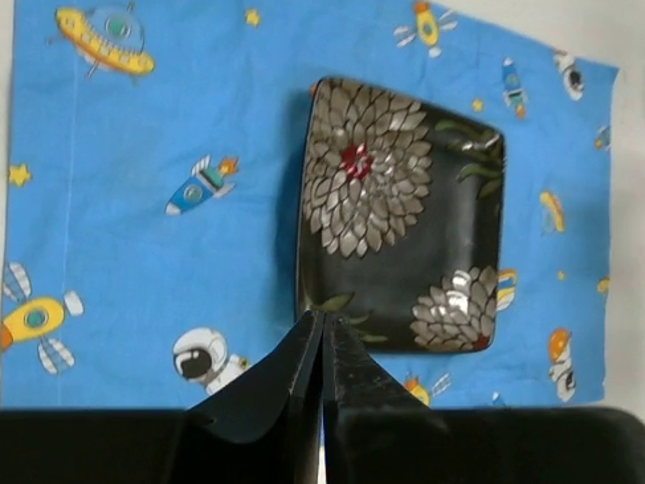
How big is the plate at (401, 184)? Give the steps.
Physical span ≈ 19.2 cm
Edges: (392, 350), (408, 97)
Span in the image = sqrt((408 - 392)^2 + (350 - 97)^2) = 254 px
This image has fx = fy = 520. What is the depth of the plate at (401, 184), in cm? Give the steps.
Distance = focal length * physical span / span in the image = 520 * 19.2 / 254 = 39.3 cm
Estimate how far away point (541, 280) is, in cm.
50.2
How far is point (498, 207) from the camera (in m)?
0.45
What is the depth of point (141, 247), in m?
0.32
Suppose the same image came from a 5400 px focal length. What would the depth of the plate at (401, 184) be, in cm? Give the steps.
Distance = focal length * physical span / span in the image = 5400 * 19.2 / 254 = 408.2 cm
